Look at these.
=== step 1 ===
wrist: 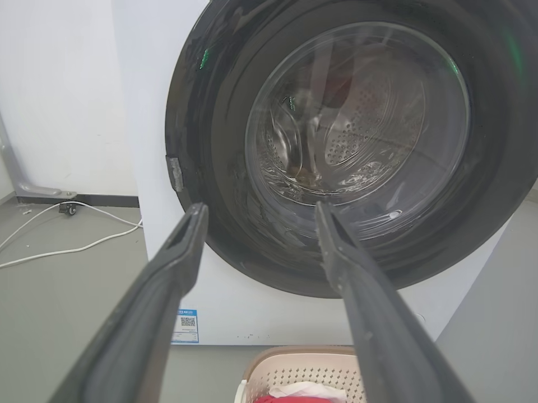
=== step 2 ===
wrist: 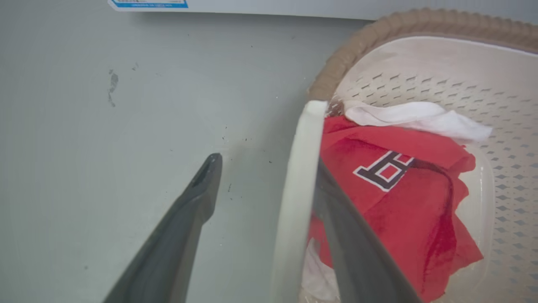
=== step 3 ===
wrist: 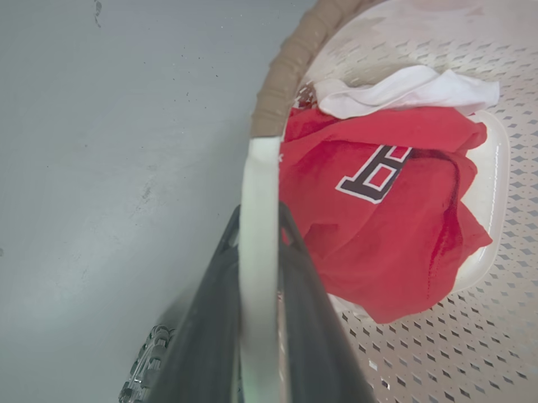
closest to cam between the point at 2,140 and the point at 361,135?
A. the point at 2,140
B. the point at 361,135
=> B. the point at 361,135
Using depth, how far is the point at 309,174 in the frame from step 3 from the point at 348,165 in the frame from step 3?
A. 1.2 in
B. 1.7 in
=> A. 1.2 in
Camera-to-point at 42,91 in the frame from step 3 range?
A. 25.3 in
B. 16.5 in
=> B. 16.5 in
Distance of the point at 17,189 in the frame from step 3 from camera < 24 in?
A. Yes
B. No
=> A. Yes
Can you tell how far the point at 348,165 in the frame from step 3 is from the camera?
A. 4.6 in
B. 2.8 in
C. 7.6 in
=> C. 7.6 in
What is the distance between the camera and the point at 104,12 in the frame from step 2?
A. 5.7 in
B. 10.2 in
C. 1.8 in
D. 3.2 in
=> B. 10.2 in
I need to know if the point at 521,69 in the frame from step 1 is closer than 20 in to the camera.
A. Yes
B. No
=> A. Yes
